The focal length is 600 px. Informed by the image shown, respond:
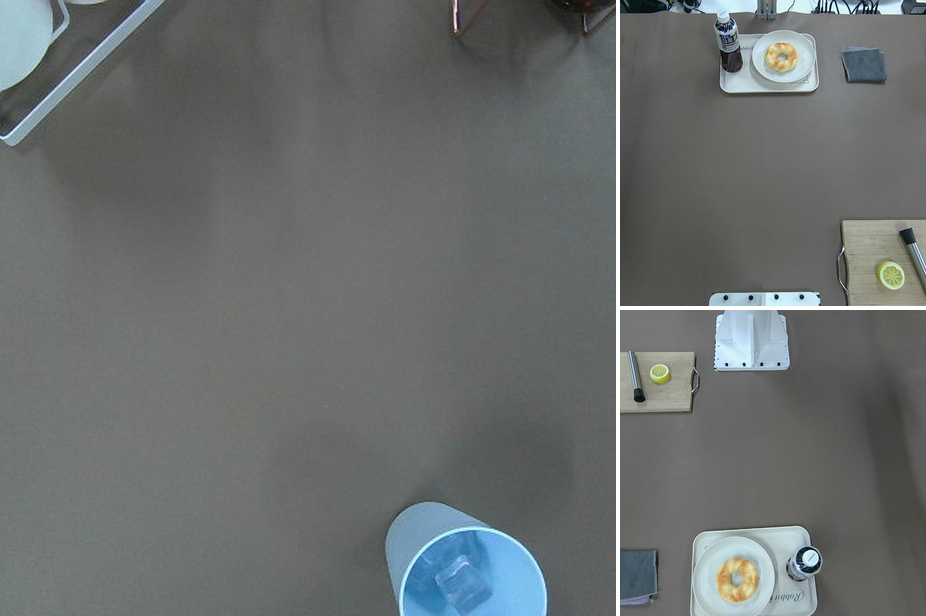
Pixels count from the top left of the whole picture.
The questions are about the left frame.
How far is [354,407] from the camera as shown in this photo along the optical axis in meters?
0.390

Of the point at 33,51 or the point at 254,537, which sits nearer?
the point at 33,51

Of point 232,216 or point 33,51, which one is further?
point 232,216

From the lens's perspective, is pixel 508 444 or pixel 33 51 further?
pixel 508 444

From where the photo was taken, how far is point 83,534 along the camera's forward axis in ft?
1.220

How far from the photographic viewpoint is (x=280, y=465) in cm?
38.4

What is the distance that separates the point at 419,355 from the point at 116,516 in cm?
22.0

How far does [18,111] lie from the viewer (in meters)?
0.378

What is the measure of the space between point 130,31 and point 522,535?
420mm

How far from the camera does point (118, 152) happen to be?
386mm

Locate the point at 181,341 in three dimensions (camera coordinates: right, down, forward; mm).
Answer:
(-82, 21, 383)

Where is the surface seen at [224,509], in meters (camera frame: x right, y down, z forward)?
(-0.054, 0.130, 0.380)

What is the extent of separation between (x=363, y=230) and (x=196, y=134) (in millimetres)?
127

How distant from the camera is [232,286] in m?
0.388

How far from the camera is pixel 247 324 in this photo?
38.7cm

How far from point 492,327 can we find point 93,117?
0.297 m

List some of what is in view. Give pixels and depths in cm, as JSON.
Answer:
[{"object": "pale blue cup", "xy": [466, 566], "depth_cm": 36.8}]

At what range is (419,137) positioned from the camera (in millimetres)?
403
